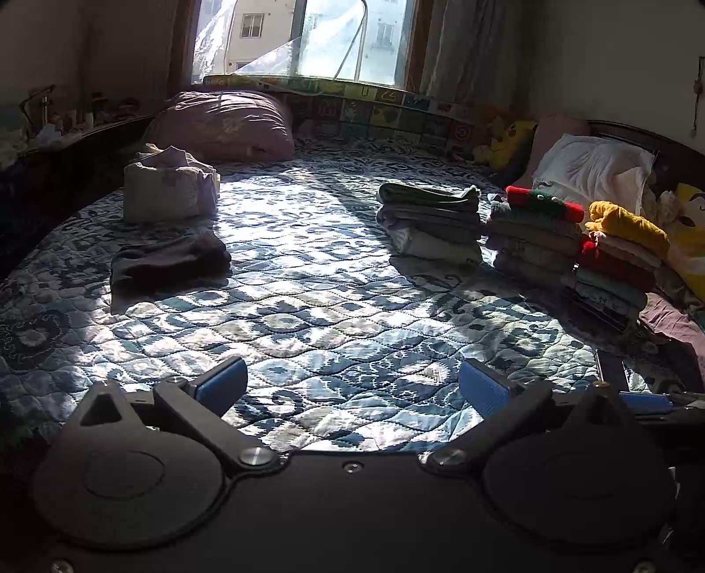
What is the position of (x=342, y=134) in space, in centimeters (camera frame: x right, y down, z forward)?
(-7.2, -92.2, 187.8)

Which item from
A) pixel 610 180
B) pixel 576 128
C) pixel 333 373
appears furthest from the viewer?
pixel 576 128

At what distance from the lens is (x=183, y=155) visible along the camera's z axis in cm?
76.6

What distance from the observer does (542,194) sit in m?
0.626

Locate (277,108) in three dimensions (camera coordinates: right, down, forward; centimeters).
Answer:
(-39.0, -89.5, 147.7)

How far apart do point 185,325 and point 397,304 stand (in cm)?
34.9

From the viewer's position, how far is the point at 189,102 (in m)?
1.191

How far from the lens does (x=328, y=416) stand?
35.9 centimetres

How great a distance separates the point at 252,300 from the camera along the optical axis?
0.512 m

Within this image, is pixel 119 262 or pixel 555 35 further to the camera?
pixel 555 35

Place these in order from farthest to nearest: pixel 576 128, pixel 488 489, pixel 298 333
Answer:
pixel 576 128 > pixel 298 333 > pixel 488 489

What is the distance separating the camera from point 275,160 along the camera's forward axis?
1.379 metres

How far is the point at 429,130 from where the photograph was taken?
6.196 feet

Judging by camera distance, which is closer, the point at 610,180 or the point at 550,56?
the point at 610,180

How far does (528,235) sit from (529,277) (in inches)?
3.93

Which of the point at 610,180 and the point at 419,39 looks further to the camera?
the point at 419,39

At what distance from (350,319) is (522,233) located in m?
0.468

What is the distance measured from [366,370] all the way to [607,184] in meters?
1.029

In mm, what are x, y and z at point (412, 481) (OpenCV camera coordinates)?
(11, 38, 54)

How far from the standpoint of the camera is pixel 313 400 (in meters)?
0.375

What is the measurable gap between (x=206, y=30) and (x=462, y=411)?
2212 millimetres

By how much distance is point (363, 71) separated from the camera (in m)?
1.688

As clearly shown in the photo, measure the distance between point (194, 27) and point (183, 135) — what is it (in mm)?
947
